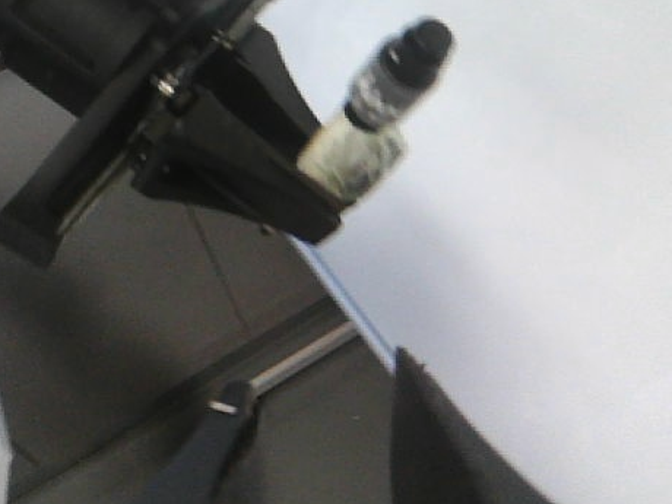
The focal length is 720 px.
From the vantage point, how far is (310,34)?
63.1 centimetres

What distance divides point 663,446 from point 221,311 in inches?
35.58

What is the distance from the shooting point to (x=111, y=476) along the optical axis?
4.205 feet

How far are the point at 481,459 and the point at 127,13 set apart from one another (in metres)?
0.169

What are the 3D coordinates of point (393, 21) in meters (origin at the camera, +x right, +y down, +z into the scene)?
(0.044, -0.174, 0.543)

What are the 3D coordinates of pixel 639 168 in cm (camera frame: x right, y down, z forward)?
(16.3, -4.5, 39.3)

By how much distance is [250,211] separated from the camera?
0.245 meters

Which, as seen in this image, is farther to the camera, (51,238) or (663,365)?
(663,365)

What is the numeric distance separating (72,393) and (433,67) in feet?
3.708

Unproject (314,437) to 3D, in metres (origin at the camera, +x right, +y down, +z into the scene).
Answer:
(-0.038, 0.326, 1.276)

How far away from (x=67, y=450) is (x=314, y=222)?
118.2 cm

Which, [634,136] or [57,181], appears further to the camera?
[634,136]

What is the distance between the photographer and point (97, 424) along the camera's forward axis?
126.4cm

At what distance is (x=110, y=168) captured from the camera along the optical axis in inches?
8.67

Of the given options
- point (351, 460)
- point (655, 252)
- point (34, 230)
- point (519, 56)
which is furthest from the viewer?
point (351, 460)

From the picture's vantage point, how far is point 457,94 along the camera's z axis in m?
0.497

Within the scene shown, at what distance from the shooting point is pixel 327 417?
4.253 feet

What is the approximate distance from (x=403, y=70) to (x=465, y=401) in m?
0.368

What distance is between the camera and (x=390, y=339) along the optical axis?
0.586 m

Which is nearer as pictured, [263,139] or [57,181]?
[57,181]

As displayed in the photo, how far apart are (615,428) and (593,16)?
0.234 meters

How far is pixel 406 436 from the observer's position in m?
0.099

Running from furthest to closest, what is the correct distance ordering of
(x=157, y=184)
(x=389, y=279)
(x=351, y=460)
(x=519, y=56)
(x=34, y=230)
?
(x=351, y=460)
(x=389, y=279)
(x=519, y=56)
(x=157, y=184)
(x=34, y=230)
